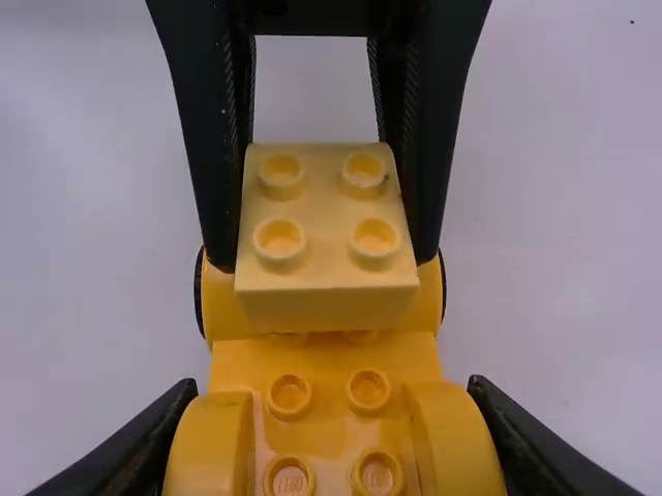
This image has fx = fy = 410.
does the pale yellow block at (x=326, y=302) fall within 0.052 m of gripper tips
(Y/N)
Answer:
Y
